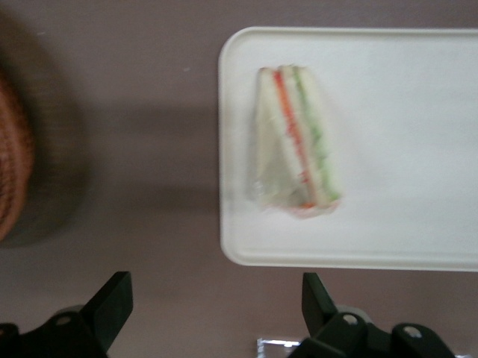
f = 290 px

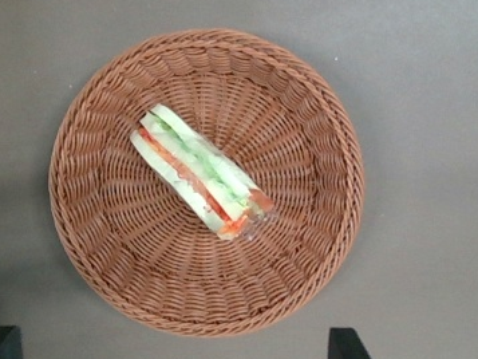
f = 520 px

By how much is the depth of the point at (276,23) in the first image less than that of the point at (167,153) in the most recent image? 19.5 centimeters
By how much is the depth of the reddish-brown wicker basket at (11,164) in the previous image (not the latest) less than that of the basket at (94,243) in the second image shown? 23.5 centimeters
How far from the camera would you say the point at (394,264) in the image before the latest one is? ~36.5 centimeters
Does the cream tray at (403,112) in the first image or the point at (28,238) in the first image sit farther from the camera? the point at (28,238) in the first image
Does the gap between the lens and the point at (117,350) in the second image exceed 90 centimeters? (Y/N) N
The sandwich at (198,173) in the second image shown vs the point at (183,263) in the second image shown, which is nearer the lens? the sandwich at (198,173) in the second image shown
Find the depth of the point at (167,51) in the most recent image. ~47.2 centimeters
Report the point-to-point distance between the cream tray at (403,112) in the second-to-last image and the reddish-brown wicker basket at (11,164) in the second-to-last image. ~39.8 centimeters
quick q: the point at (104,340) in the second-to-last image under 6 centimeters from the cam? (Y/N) N
